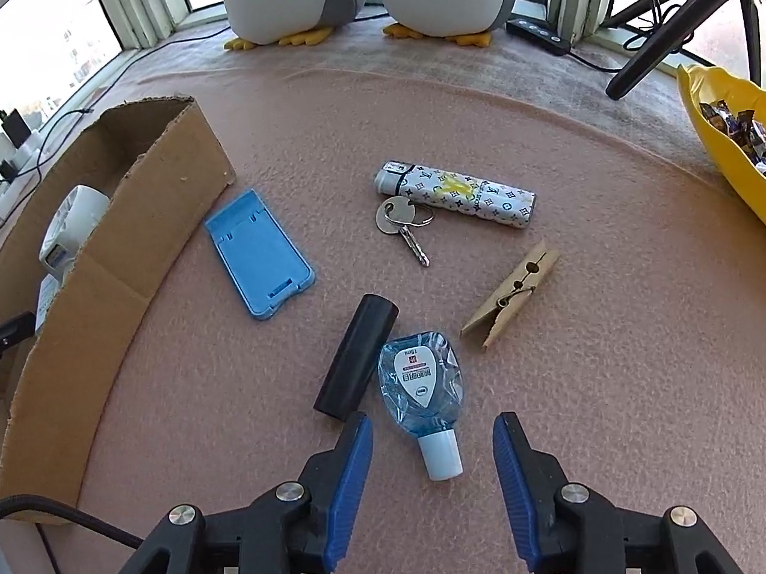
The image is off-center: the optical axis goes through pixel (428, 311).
Provide the 3D position vector of the blue sanitizer bottle in the camera's frame, axes x forward, y left, z up, in meters.
=> (0.132, 0.003, -0.020)
Find the clothespin in the camera frame (x forward, y left, z up) and report its coordinates in meters.
=> (0.151, -0.033, 0.012)
I need the 3D location of the black cylinder in the camera's coordinate frame (x forward, y left, z up). What is it in meters?
=> (0.141, 0.028, -0.012)
